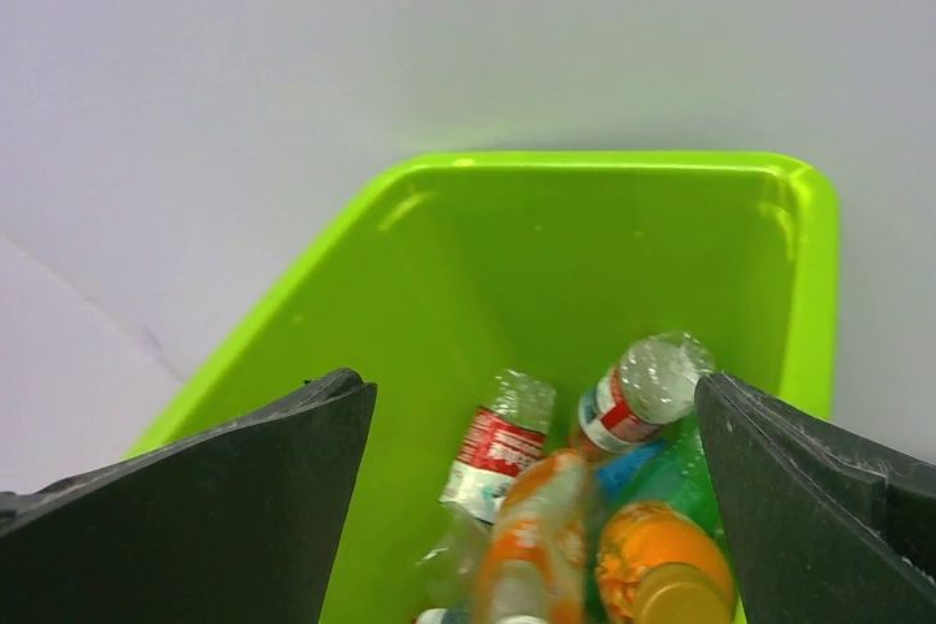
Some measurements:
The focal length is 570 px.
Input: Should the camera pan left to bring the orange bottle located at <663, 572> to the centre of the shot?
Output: no
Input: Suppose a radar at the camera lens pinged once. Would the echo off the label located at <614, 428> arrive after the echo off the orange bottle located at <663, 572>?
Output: yes
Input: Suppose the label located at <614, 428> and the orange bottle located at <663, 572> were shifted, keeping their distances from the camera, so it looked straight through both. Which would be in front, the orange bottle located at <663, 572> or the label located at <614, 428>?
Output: the orange bottle
